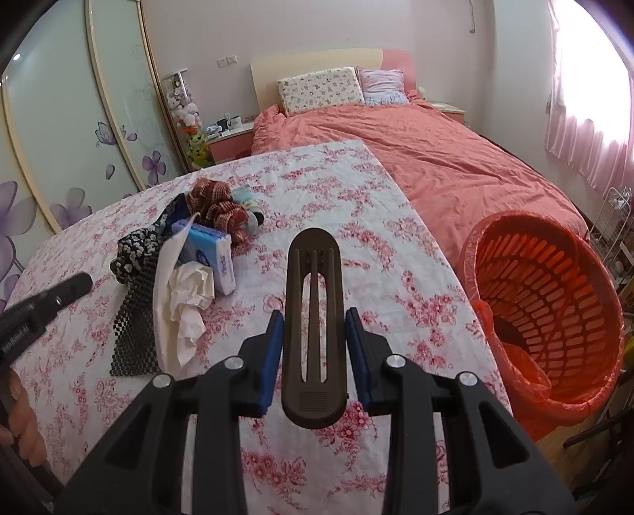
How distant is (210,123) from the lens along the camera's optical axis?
1.88 meters

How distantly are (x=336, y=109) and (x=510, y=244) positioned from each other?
1786 mm

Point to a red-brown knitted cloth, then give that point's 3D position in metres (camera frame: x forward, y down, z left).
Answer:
[215, 206], at (0.214, -0.050, 0.095)

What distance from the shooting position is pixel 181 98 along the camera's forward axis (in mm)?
1519

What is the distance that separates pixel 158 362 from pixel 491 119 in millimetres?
3343

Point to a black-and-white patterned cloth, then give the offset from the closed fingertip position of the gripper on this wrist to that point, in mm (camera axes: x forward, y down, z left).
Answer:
[132, 249], offset (71, -46, 189)

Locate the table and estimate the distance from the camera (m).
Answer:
(356, 222), 0.255 m

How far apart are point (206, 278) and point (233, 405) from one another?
13.2cm

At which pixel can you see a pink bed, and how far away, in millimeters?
(436,150), 986 millimeters

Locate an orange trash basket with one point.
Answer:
[555, 300]

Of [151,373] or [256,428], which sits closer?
[256,428]

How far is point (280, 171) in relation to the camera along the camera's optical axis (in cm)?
36.6

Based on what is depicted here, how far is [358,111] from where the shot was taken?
1611mm

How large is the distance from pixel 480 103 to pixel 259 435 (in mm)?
3380

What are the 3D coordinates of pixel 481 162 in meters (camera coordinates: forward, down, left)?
(0.869, -0.446, -0.769)

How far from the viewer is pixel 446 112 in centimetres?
173.7

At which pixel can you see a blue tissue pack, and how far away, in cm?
(209,254), 18.4 cm

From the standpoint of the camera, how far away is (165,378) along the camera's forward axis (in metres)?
0.06

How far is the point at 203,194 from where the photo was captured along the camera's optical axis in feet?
0.71

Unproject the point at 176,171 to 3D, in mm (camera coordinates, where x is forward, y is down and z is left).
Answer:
(1932, -831, 1311)

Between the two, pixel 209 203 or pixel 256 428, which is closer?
pixel 256 428

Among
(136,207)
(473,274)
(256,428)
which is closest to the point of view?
(256,428)

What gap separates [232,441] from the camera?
47 mm
